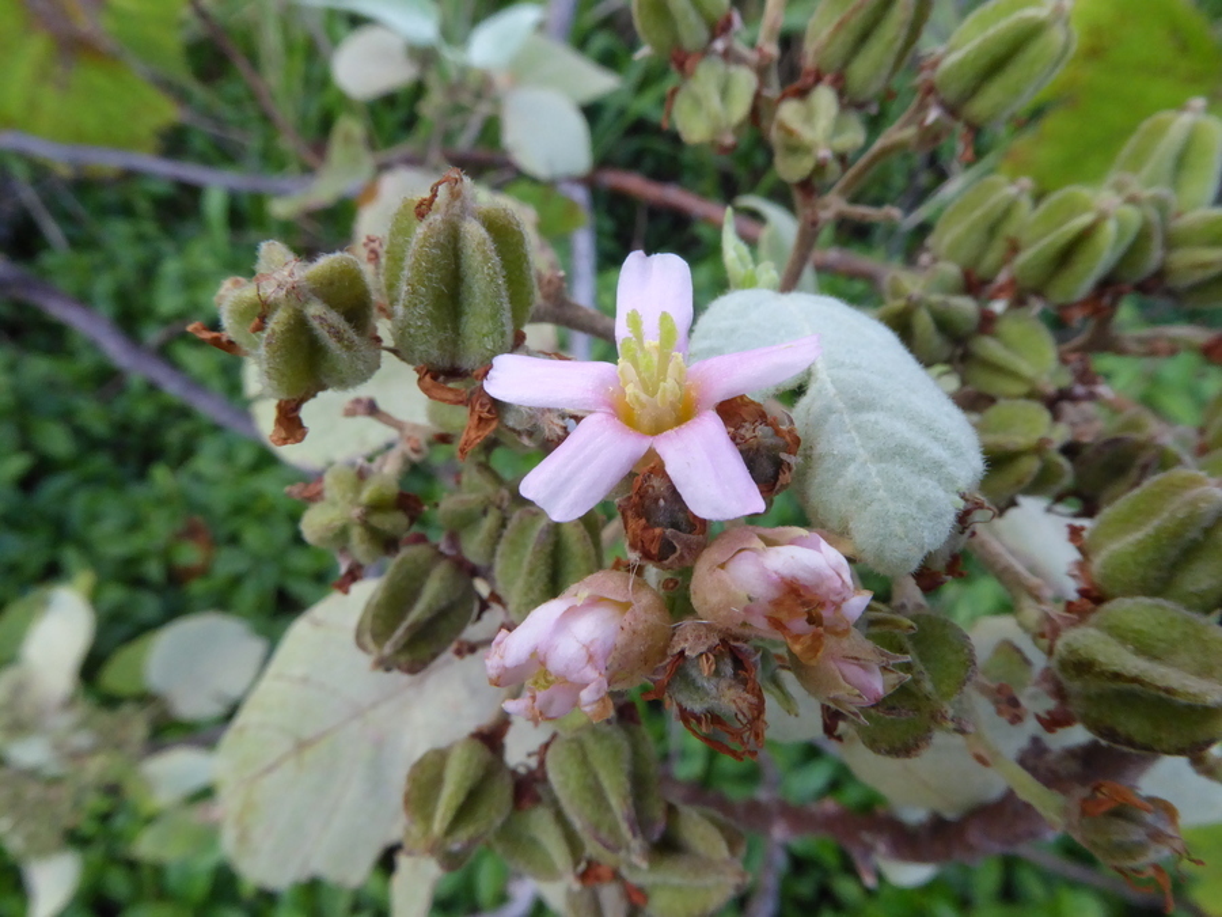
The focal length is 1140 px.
The pink five-petaled flower @ (646,401) and the flower cluster @ (709,488) are 10 millimeters apart.
The flower cluster @ (709,488) is at a depth of 72 millimeters.
The green seed capsule @ (456,279) is at a depth of 87 millimeters.
The distance between the camera and the pink five-petaled flower @ (646,401) comes out to 79 millimeters.
From where the picture was taken, the pink flower bud @ (583,647) is about 76 millimeters away.
Measured from the camera, the point at (684,548) is 80 millimeters away.
From the green seed capsule @ (456,279) to the pink flower bud @ (583,647) it is 30 millimeters.
